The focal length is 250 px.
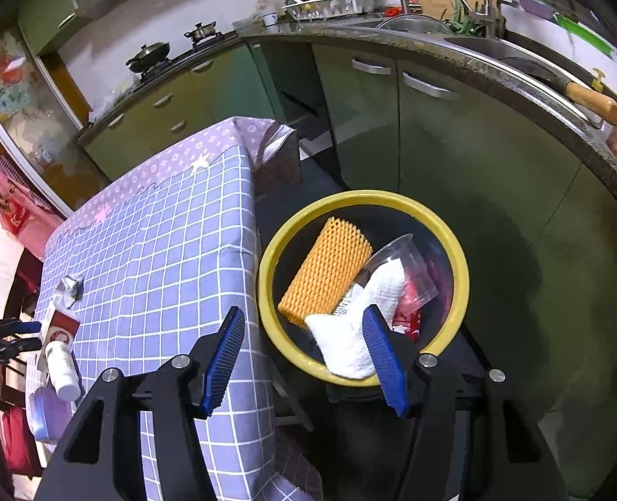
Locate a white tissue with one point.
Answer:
(356, 333)

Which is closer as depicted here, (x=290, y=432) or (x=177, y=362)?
(x=177, y=362)

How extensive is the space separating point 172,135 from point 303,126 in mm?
901

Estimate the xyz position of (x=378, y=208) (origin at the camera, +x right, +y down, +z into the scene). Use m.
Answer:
(0.091, -0.054, 0.317)

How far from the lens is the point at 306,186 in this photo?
1324 millimetres

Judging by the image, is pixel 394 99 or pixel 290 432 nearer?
pixel 394 99

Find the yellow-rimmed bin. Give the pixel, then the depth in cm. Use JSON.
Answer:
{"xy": [462, 268], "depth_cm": 23.1}

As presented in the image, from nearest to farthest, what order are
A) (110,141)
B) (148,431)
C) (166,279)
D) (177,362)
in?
(177,362) < (148,431) < (166,279) < (110,141)

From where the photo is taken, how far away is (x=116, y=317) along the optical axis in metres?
0.24

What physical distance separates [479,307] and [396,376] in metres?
0.67

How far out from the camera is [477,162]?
0.37m

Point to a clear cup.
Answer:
(408, 266)

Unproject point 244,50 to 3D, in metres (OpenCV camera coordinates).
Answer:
(-0.382, -1.241, 1.159)

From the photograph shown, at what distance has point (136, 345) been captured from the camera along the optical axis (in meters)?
0.21

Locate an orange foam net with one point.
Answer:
(327, 276)

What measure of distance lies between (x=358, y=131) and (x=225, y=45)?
1.14 metres

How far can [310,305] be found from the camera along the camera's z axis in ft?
0.88

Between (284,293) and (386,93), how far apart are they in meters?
0.52

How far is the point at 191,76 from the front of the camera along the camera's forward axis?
114.9 centimetres

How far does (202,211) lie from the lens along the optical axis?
300mm

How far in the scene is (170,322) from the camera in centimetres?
22.2
